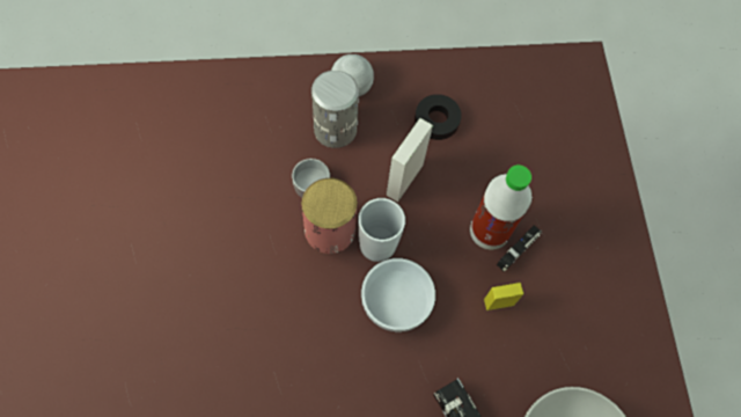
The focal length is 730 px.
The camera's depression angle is 67°.
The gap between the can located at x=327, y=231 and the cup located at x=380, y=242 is 6 mm.
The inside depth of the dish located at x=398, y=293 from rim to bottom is 28 mm.
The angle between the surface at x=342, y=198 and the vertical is 90°.
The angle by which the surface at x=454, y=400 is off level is 0°.
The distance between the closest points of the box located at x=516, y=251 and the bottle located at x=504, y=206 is 12 mm.
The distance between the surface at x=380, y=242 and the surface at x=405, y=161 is 115 mm.
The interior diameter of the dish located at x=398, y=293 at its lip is 95 mm.
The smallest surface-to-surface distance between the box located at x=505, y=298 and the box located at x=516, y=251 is 35 mm.
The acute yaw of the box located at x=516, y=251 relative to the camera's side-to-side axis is 45°.
